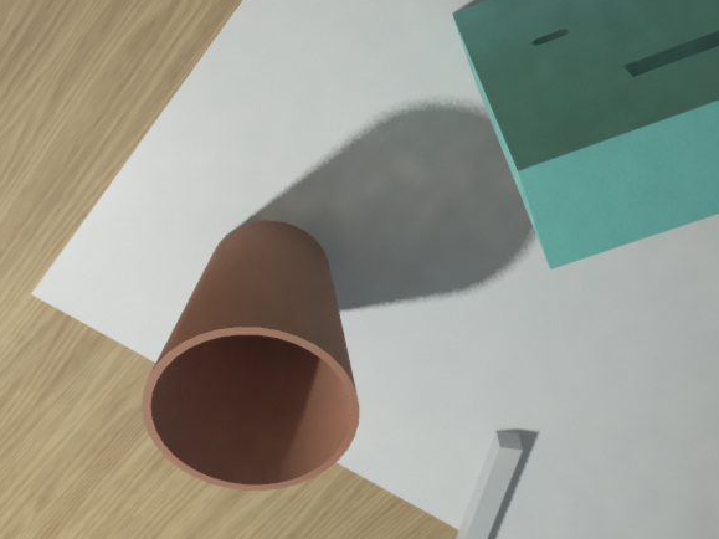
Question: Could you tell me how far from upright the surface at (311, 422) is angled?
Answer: 7°

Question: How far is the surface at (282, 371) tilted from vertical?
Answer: 7°

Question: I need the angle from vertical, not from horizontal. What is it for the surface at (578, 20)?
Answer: 0°

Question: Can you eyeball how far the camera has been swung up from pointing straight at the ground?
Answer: 33°

